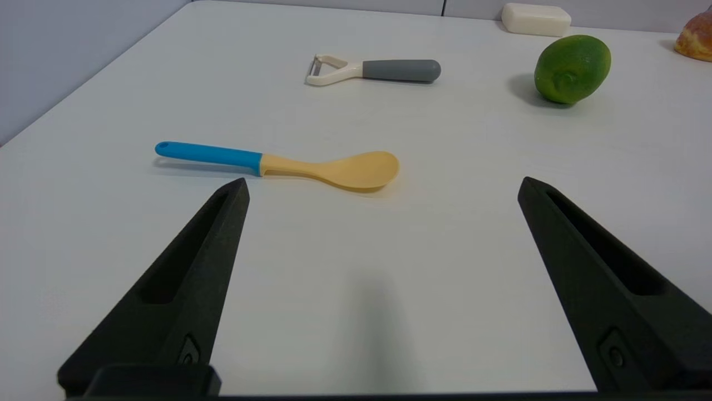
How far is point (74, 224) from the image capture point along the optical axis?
0.229 meters

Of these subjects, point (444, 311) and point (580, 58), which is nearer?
point (444, 311)

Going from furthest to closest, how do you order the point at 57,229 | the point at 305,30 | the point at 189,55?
the point at 305,30
the point at 189,55
the point at 57,229

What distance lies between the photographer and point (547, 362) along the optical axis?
18.2cm

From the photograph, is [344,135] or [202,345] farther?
[344,135]

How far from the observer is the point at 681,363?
0.063m

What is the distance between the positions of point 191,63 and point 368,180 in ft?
0.907

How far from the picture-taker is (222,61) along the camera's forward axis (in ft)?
1.343

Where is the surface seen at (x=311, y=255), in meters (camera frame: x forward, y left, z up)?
(0.222, 0.031, -0.031)

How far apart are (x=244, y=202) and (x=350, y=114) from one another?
9.65 inches

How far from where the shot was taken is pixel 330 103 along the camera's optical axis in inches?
13.95

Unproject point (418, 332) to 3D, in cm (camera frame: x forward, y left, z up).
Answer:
(18.9, -3.0, -6.7)

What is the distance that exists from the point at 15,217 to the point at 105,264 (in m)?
0.081

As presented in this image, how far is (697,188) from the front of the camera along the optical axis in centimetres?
29.0

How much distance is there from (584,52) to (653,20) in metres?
0.368

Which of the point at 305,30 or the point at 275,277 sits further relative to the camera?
the point at 305,30

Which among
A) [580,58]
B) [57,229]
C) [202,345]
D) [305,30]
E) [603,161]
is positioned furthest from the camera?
[305,30]

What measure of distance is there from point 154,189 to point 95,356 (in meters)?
0.222

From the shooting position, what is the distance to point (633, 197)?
0.278 m

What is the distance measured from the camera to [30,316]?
185 millimetres

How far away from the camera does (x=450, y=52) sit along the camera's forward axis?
46.6 cm

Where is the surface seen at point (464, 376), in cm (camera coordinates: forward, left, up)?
(17.5, -5.1, -8.4)
